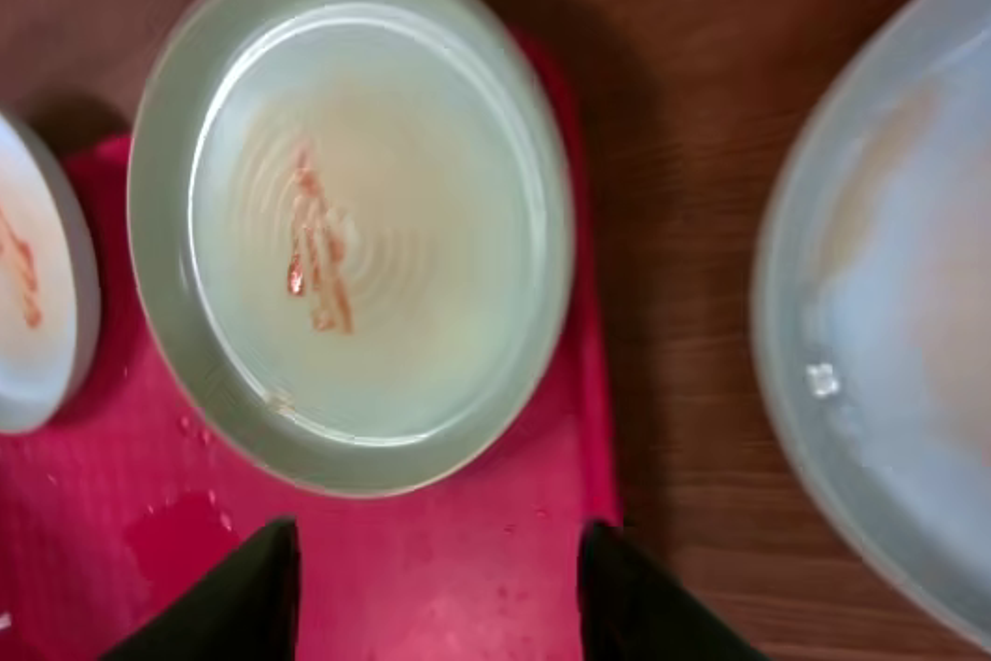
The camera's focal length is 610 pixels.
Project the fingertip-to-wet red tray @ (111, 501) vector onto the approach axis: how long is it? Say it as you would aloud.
seventeen centimetres
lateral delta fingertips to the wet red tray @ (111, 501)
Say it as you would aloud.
left by seventeen centimetres
